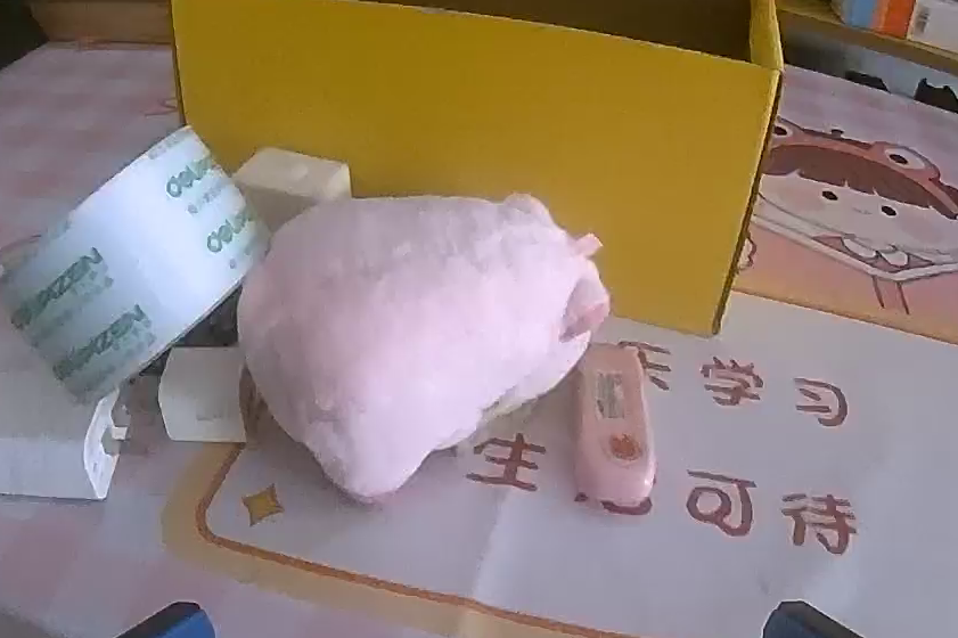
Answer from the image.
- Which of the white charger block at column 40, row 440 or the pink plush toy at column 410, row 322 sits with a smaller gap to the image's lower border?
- the white charger block
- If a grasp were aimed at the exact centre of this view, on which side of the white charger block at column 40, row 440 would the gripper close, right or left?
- right
